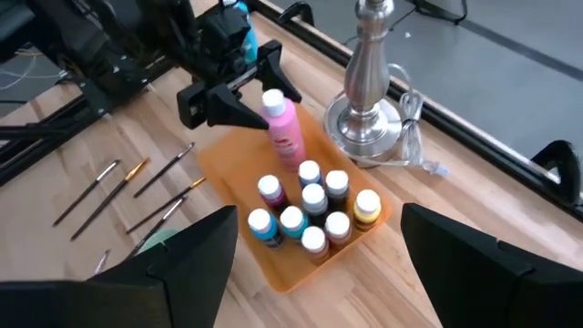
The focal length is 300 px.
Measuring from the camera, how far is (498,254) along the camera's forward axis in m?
0.07

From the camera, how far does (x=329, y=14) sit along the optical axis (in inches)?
77.36

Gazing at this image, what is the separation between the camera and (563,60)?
1523mm

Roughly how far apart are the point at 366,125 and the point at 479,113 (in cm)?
129.5

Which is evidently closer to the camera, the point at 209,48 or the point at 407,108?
the point at 209,48

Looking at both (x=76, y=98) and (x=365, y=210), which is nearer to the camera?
(x=365, y=210)

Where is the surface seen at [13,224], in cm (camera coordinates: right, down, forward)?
(-51.8, 10.9, 53.2)

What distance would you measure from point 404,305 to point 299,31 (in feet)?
1.83

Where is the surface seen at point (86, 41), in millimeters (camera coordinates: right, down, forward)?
(-372, -216, 513)

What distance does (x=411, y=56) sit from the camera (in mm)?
1685

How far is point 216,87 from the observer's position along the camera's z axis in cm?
34.7

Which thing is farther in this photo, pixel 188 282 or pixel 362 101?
pixel 362 101

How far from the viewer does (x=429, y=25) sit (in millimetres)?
1773

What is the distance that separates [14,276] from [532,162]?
2.759 feet

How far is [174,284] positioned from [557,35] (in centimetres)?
223.7

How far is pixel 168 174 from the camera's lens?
0.53 m

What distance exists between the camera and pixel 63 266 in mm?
481

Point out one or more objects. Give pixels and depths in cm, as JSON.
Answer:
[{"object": "orange tray", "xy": [232, 178], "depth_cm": 51.2}]
